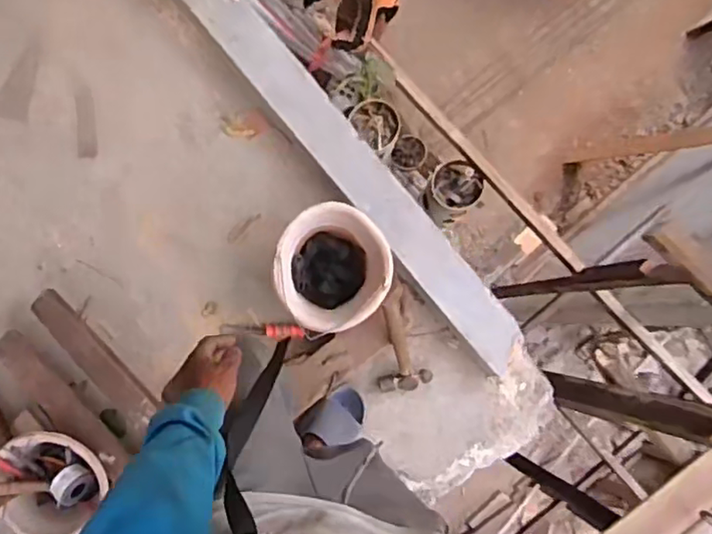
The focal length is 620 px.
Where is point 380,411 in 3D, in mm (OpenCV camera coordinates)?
(55, 336, 1441)

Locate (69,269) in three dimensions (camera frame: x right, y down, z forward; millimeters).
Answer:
(-694, 3, 1430)

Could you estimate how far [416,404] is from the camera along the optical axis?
1.45 meters

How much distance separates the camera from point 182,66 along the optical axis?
4.880 ft

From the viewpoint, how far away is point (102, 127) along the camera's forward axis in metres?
1.47

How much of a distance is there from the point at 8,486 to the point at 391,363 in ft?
2.90

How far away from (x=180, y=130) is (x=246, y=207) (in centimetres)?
24.2

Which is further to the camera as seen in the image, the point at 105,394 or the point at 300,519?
the point at 105,394

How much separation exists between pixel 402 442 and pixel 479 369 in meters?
0.25

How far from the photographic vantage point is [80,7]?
1493mm

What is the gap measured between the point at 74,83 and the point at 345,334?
89.1 cm

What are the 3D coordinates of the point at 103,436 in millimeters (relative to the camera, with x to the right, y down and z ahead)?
(-580, 389, 1336)

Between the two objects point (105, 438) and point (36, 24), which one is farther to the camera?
point (36, 24)

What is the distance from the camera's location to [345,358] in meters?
1.38

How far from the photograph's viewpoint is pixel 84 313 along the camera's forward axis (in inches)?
56.07

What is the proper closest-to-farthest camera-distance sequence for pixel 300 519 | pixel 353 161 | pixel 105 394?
pixel 300 519, pixel 105 394, pixel 353 161

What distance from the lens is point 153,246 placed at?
4.855 feet

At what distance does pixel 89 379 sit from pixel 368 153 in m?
0.82

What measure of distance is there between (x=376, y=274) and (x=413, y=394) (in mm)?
313

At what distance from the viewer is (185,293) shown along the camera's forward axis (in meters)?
1.48

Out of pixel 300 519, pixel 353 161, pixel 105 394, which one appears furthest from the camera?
pixel 353 161

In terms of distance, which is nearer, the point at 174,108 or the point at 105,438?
the point at 105,438

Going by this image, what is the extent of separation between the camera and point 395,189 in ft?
4.80
